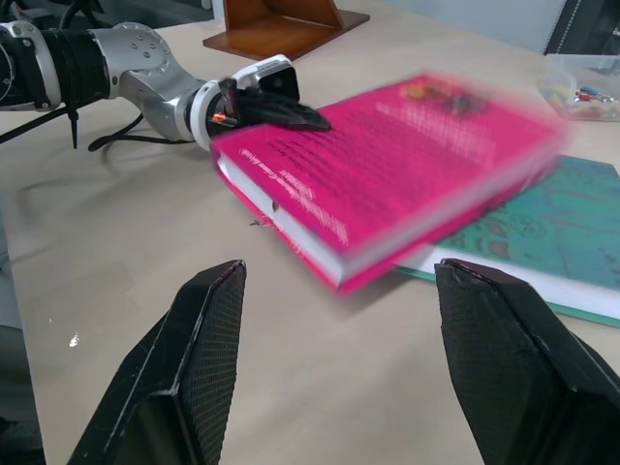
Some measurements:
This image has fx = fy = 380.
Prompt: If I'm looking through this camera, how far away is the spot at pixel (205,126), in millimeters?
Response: Around 335 mm.

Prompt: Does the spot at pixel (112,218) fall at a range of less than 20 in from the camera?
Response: Yes.

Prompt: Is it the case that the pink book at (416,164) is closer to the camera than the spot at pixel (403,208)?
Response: No.

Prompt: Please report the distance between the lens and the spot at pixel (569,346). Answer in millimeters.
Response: Close to 61 mm.

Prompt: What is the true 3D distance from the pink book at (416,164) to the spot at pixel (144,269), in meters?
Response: The distance is about 0.216 m.

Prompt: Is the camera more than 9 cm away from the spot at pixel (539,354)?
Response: No.

